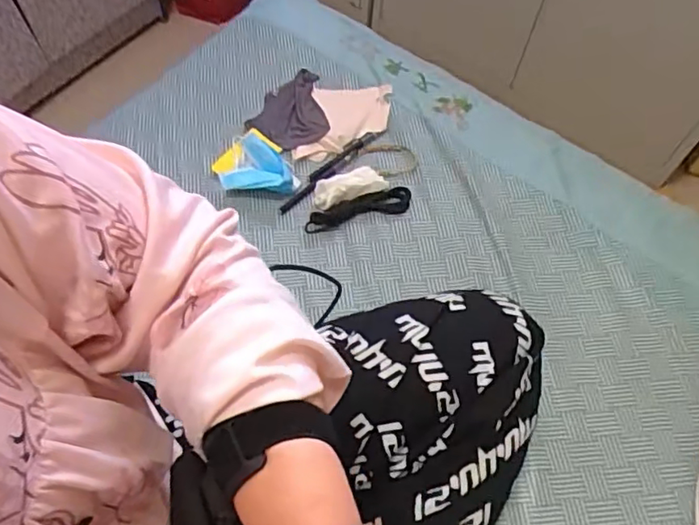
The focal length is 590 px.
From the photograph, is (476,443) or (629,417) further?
(629,417)

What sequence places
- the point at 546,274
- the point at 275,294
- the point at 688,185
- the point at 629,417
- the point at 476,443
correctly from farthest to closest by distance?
the point at 688,185 > the point at 546,274 > the point at 629,417 > the point at 476,443 > the point at 275,294

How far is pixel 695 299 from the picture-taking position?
28.44 inches

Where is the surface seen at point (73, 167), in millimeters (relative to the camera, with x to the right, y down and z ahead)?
(-140, -48, 301)

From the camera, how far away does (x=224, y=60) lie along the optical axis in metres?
0.891

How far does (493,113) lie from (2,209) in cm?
73.7

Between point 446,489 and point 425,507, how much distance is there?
0.079ft

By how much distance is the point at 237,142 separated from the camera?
0.800m

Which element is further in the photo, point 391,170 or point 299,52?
point 299,52

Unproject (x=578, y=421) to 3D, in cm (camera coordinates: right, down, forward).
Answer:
(25.1, 17.4, 65.1)

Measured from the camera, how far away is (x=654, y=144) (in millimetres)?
1478

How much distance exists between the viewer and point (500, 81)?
1665 millimetres

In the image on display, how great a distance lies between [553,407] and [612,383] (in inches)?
3.16

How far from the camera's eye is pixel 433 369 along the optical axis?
20.75 inches

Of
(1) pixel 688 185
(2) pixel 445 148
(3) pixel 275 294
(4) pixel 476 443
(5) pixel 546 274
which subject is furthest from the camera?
(1) pixel 688 185

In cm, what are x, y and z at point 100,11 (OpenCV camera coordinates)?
(-54.9, -55.2, 130.8)

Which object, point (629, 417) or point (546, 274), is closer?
point (629, 417)

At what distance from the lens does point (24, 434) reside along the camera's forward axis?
0.277m

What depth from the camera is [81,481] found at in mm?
297

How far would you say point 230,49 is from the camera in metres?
0.904

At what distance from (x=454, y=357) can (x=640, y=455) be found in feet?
0.885

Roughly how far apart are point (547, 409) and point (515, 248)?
206 millimetres

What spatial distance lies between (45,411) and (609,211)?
711 millimetres
